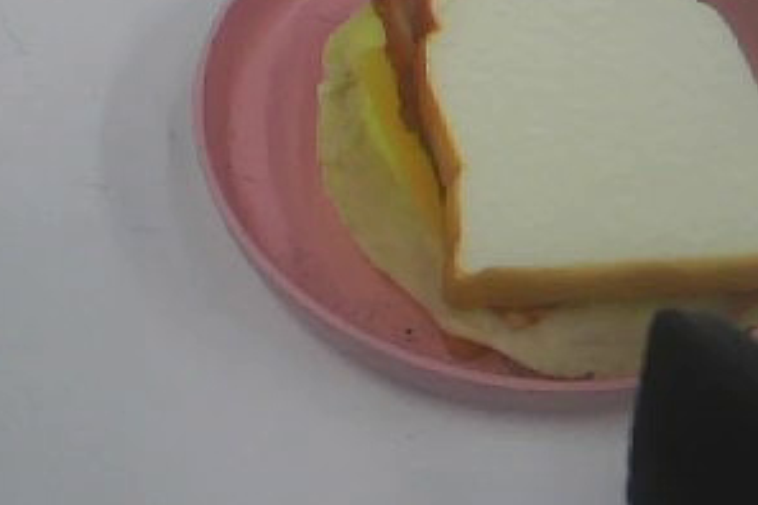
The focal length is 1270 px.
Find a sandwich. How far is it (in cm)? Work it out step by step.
Location: (555, 156)
Opposite edges: (368, 259), (746, 62)
Size in the image = sqrt((746 - 368)^2 + (259 - 62)^2) = 426 px
Real size: about 13.6 cm
Depth = focal length * real size / size in the image = 1270 * 13.6 / 426 = 40.5 cm
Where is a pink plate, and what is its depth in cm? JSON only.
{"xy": [259, 72], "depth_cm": 44.7}
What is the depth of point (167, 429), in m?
0.374
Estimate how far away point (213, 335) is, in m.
0.394
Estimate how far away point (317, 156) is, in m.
0.432
